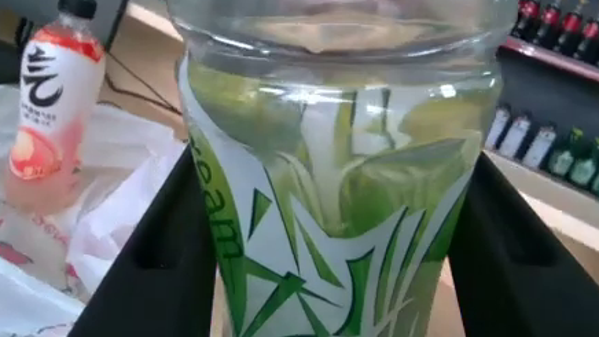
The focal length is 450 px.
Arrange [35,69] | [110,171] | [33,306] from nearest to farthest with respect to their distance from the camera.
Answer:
[33,306] → [35,69] → [110,171]

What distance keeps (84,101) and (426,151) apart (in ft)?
1.293

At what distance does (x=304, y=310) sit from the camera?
0.299 feet

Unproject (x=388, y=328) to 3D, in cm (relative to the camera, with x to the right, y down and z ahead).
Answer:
(1.9, 3.4, 9.6)

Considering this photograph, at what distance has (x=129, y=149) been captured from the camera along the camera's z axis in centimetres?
47.1

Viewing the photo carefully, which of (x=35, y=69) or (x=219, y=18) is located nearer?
(x=219, y=18)

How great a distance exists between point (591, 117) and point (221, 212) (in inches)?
81.37

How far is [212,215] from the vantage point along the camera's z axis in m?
0.092

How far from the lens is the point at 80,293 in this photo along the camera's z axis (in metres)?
0.361

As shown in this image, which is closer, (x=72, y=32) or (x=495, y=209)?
(x=495, y=209)

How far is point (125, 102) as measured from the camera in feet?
2.448

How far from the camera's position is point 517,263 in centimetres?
8.7

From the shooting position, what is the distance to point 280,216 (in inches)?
3.29

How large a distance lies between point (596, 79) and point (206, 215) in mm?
1933

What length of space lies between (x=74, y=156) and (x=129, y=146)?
58 mm

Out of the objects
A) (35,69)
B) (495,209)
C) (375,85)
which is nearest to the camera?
(375,85)

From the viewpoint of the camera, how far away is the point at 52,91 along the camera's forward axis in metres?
0.382

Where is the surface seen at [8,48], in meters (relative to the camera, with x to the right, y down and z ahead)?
(-0.503, -0.207, 0.762)

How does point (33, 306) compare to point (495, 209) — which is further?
point (33, 306)

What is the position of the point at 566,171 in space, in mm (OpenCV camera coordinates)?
(1039, 10, 1742)

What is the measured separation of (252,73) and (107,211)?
0.382m

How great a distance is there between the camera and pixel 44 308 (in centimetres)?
29.9
